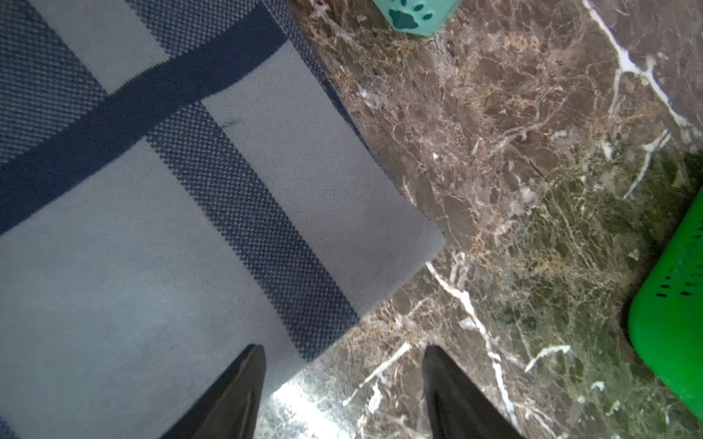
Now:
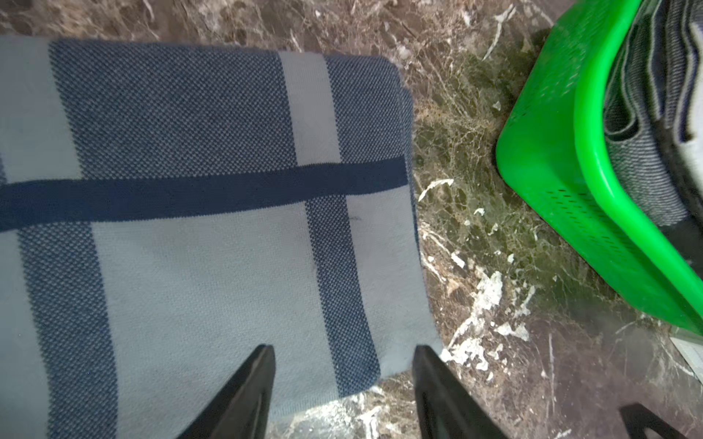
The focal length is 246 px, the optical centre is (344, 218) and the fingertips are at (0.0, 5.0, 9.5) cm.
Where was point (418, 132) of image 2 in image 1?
[534, 289]
